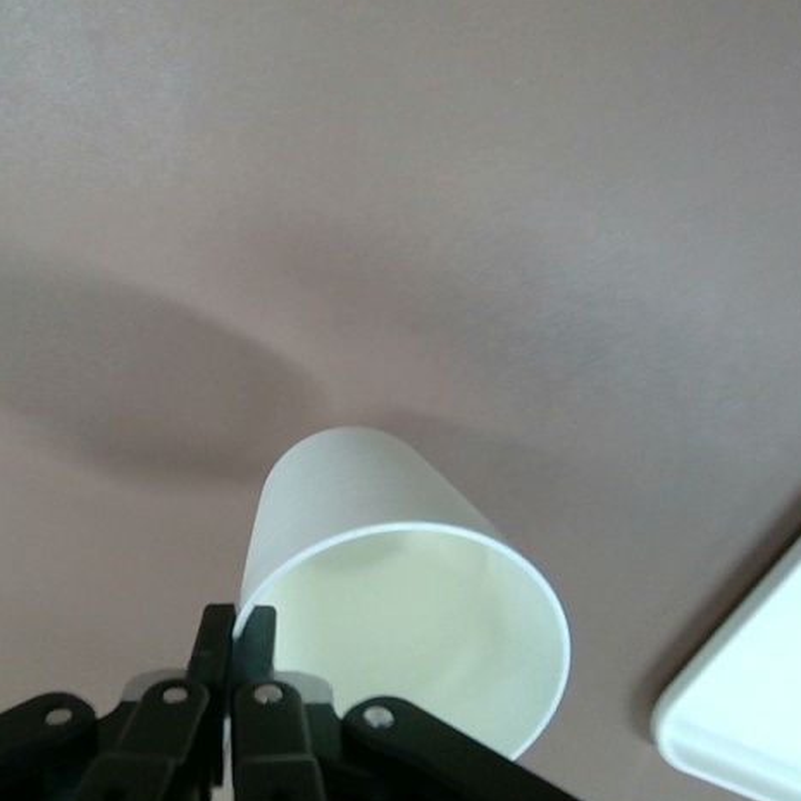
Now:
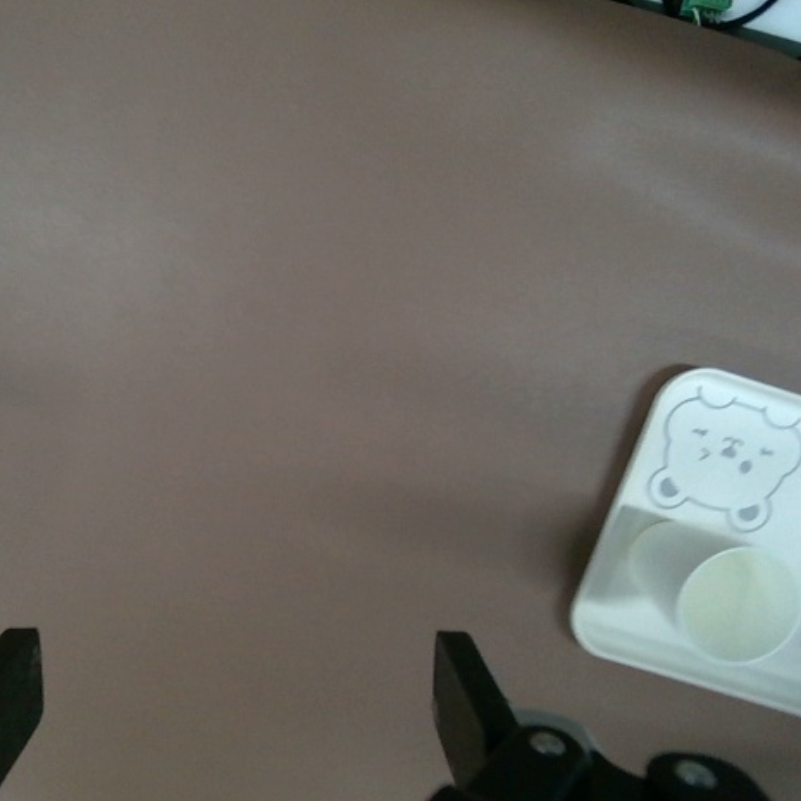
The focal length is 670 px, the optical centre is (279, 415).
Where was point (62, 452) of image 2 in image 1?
out of view
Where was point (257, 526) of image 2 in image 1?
[205, 522]
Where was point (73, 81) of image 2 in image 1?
out of view
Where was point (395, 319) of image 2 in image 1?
[522, 204]
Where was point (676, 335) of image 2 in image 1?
out of view
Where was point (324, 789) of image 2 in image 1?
out of view
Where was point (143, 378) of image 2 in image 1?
[28, 232]
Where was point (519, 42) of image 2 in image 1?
out of view
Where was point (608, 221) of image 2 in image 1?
out of view
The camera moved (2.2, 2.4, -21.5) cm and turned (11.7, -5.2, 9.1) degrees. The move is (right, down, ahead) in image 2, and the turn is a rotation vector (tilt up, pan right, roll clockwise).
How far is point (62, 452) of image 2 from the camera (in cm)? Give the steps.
Same point in image 1: out of view, so can't triangulate
Estimated depth ≈ 47.9 cm
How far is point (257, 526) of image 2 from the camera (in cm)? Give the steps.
Same point in image 1: (205, 522)
Lens distortion: small
Corrected for the turn = (205, 522) rotated by (-11.7, 5.2, -9.1) degrees = (294, 674)
Parallax in y = 674 - 526 = 148 px
Pixels from centre = 674 - 415 = 259 px
Depth = (focal length · move down - pixels from centre · move ahead) / parallax = (670 · 2.4 - 259 · (-21.5)) / 148 = (1608 - (-5568.5)) / 148 = 7176.5 / 148 = 48.5 cm
